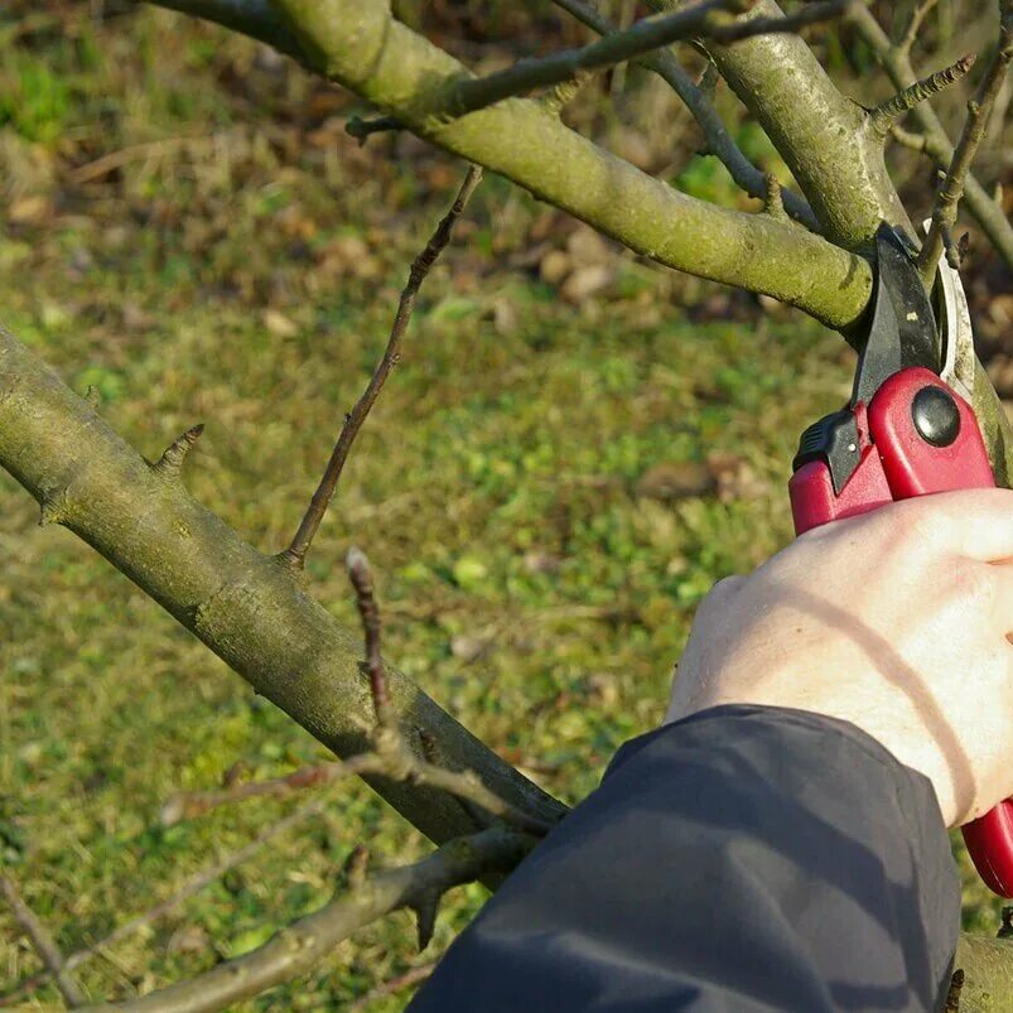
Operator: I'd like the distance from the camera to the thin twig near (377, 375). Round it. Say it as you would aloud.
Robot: Sixty-six centimetres
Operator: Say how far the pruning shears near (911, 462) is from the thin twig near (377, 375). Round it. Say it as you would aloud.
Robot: Sixteen centimetres
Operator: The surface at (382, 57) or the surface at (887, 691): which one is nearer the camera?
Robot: The surface at (382, 57)
